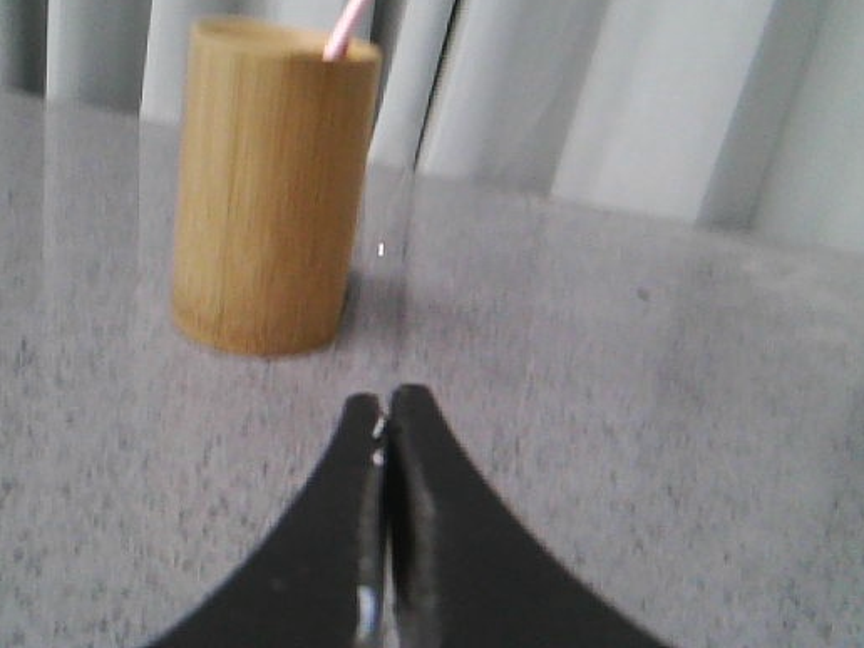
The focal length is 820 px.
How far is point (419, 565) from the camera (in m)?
0.076
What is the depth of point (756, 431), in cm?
36.4
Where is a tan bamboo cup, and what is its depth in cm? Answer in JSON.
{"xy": [278, 119], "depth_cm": 31.6}
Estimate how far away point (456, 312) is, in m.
0.433
